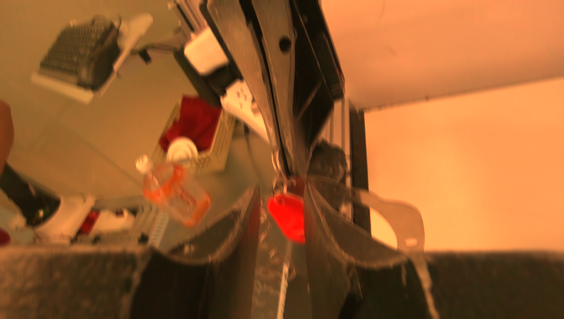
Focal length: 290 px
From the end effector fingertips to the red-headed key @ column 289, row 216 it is 28 millimeters.
